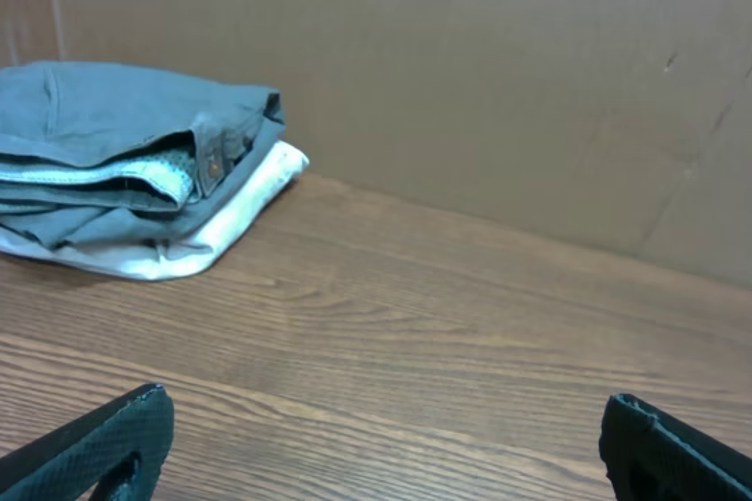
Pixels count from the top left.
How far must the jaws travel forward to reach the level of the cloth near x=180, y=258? 10.0 in
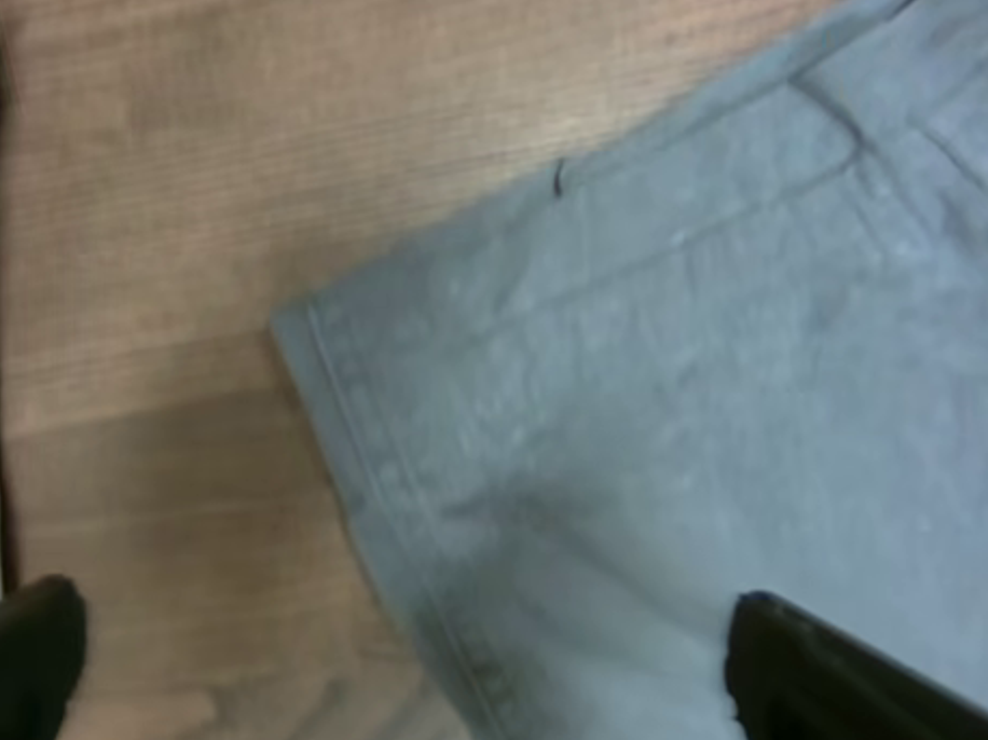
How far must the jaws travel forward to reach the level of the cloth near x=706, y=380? 4.4 in
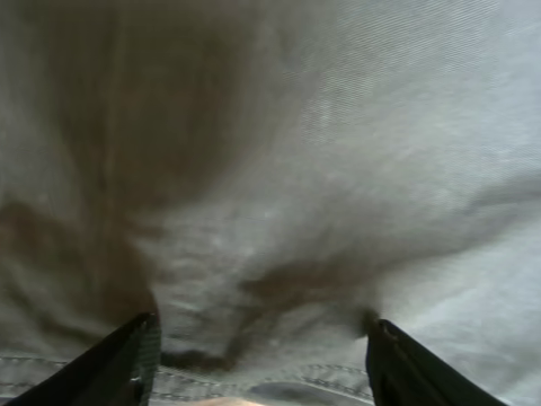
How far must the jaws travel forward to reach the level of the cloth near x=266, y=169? 0.6 in
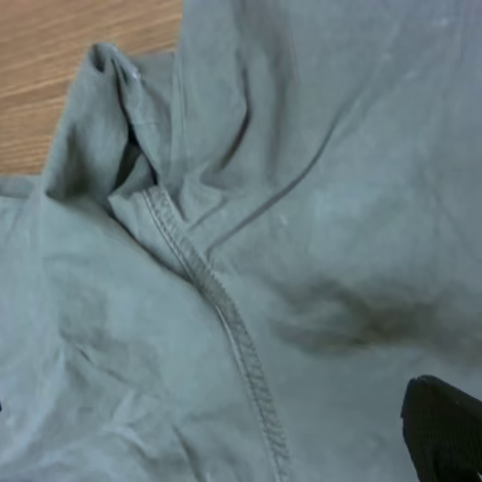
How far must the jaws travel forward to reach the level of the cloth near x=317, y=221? 5.6 in
